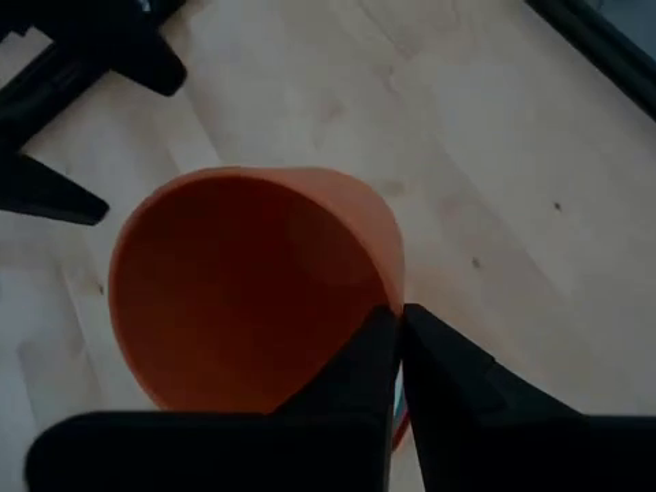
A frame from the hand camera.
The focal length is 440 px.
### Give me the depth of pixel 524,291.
~31.6 centimetres

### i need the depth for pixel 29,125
~54.4 centimetres

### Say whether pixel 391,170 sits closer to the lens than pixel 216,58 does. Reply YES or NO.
YES

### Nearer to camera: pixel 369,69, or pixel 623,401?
pixel 623,401

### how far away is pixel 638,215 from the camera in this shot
~29.9 centimetres

